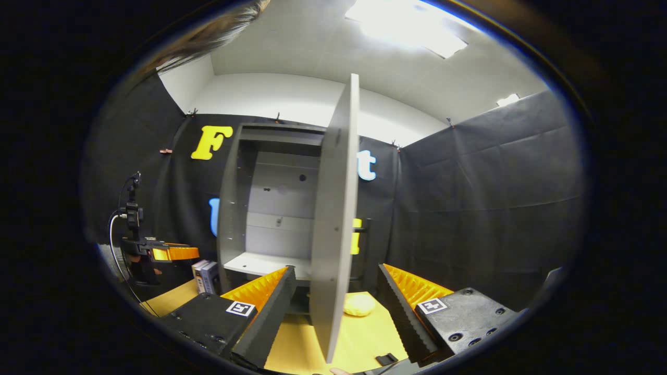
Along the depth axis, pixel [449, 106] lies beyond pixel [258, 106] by 541 millimeters.
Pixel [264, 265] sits 585 millimeters from the camera.
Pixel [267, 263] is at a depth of 626 millimeters.
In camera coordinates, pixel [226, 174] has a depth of 518 millimeters.
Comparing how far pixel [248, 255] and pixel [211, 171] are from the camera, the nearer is pixel [248, 255].
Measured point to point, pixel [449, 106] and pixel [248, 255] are 2949 millimeters apart.
